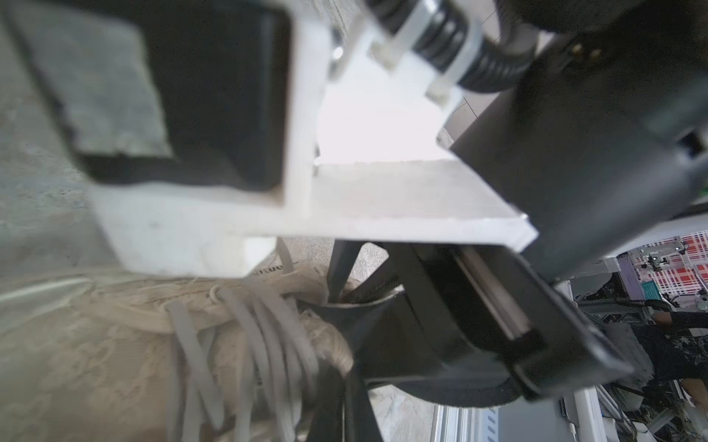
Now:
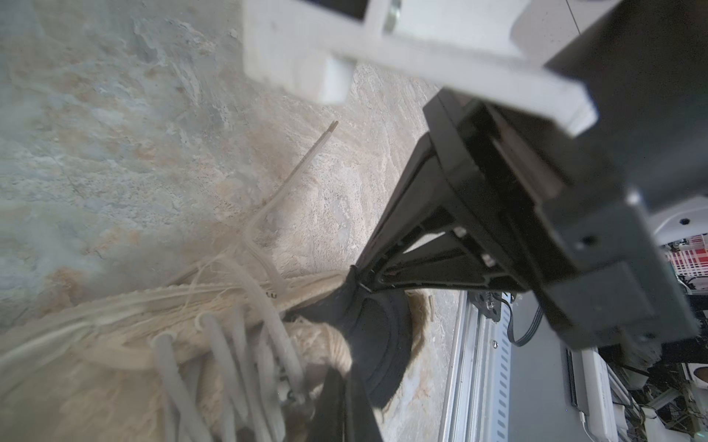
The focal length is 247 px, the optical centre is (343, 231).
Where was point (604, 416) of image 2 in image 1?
[594, 427]
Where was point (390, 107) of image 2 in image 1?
hidden
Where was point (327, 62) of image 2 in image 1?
moved
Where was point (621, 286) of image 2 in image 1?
moved
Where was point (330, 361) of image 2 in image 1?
moved
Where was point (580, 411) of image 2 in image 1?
[570, 423]
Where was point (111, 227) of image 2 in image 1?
hidden
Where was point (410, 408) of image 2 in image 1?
[402, 409]
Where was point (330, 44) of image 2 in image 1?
moved
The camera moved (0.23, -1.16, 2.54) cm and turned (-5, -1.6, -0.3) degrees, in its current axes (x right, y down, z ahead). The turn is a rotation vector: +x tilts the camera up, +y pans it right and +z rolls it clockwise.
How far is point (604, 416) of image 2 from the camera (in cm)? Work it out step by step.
Same point in image 1: (594, 427)
Lens distortion: small, but non-square pixels can throw off triangulation
Estimated depth ≈ 45.4 cm
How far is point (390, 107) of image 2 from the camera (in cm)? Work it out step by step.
Same point in image 1: hidden, so can't triangulate
Estimated depth ≈ 32.6 cm
